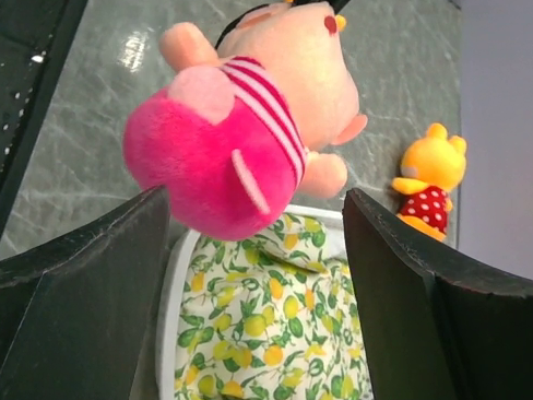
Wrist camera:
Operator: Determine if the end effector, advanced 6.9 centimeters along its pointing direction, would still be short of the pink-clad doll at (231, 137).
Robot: No.
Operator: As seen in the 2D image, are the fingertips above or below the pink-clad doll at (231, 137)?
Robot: Below.
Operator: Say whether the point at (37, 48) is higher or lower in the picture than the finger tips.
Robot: Higher.
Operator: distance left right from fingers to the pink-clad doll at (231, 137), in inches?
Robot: 0.5 left
